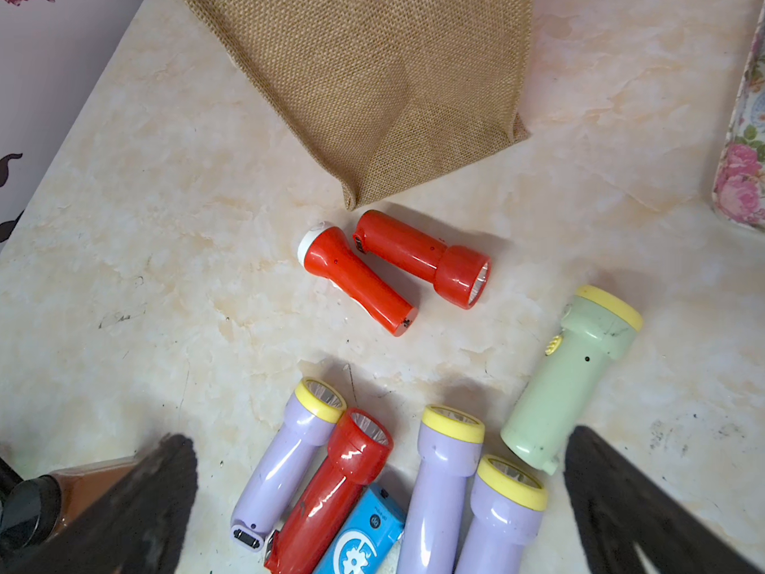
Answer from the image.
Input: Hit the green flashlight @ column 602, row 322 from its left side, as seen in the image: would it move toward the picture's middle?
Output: no
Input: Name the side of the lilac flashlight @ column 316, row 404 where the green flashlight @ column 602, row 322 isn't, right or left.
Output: left
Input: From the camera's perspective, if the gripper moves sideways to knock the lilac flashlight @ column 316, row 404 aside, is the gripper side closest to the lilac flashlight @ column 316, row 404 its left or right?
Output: left
